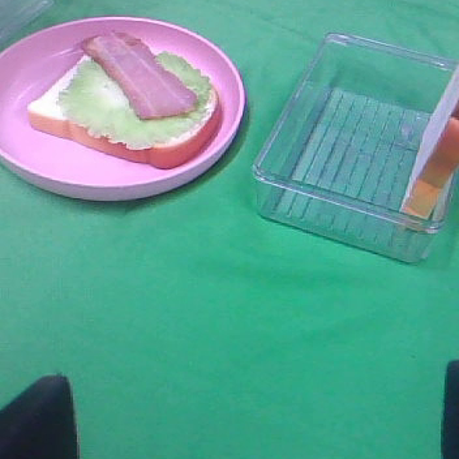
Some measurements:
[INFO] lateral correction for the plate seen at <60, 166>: left
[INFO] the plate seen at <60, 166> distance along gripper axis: 37.9 centimeters
